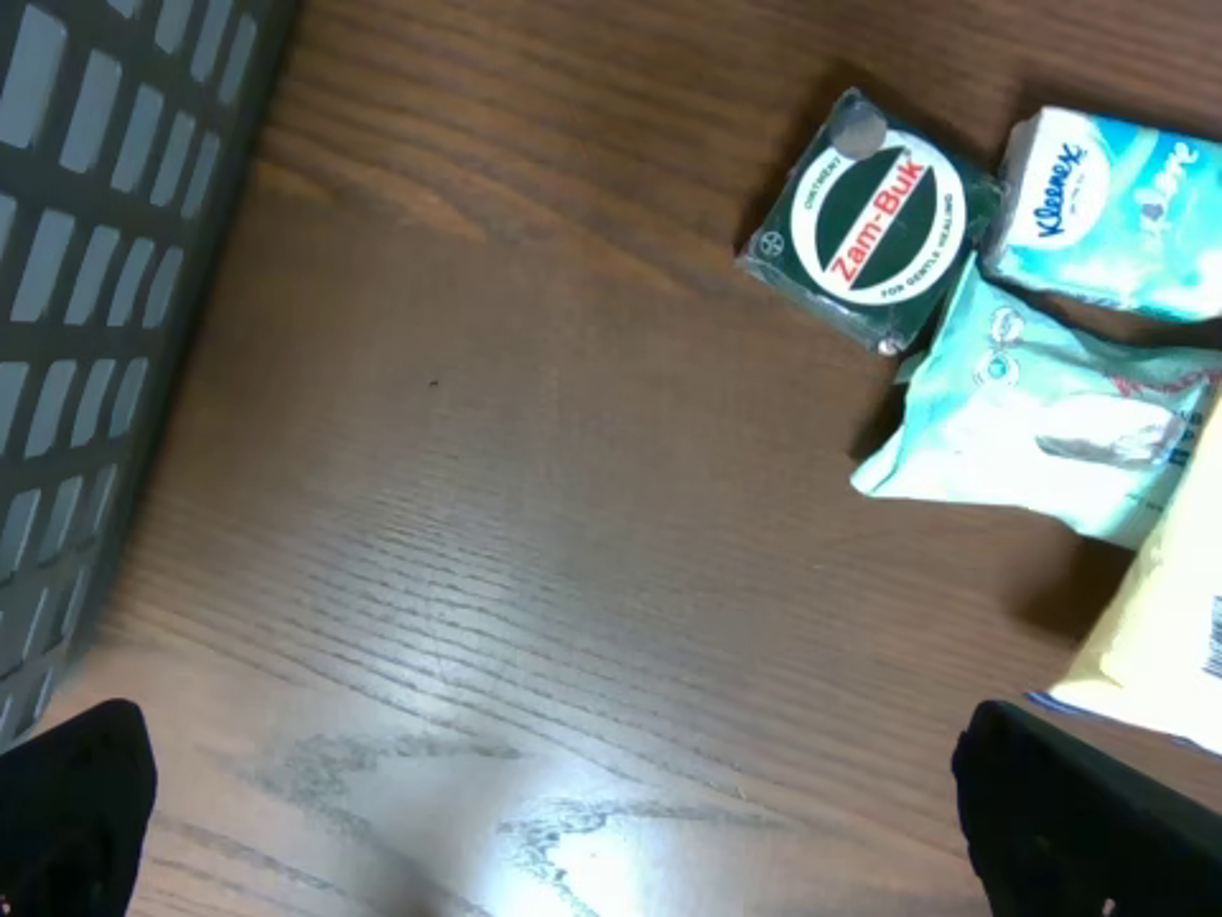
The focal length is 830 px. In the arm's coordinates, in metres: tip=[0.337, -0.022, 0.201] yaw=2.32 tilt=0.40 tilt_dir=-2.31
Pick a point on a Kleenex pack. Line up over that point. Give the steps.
Kleenex pack: pixel (1131, 205)
Spot straight below the gripper: (563, 517)
Offset right in the picture ~ 0.178 m
Offset up in the picture ~ 0.106 m
Picture right, in the arm's axes = (cos(yaw), sin(yaw)) = (cos(2.32), sin(2.32)) = (-0.681, 0.732)
Picture up, in the arm's axes = (-sin(yaw), cos(yaw)) = (-0.732, -0.681)
Move = offset right * picture right + offset up * picture up = 0.178 * (-0.681, 0.732) + 0.106 * (-0.732, -0.681) = (-0.199, 0.058) m
New position = tip + move = (0.337, -0.022) + (-0.199, 0.058) = (0.138, 0.036) m
Distance to move = sqrt((-0.199)**2 + 0.058**2) = 0.207 m
Already lined up (within 0.02 m)? 0.207 >= 0.02, so no
